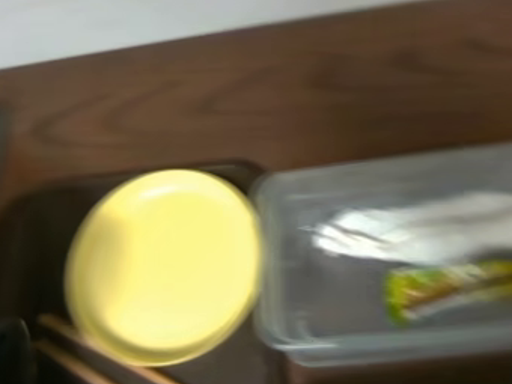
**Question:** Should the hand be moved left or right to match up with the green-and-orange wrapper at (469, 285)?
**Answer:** right

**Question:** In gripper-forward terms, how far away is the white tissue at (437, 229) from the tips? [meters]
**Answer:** 0.295

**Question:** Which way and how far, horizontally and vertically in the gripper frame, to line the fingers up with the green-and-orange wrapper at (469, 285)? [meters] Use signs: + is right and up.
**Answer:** (0.163, -0.168)

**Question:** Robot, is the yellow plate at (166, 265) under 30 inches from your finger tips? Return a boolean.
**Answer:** True

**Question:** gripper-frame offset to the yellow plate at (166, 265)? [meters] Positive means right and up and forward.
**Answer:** (-0.099, -0.197, 0.325)

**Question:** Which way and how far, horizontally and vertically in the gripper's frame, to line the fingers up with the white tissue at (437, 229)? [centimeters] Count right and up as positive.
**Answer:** (14.4, -13.8)

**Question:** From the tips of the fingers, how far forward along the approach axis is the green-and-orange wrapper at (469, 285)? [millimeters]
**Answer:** 256

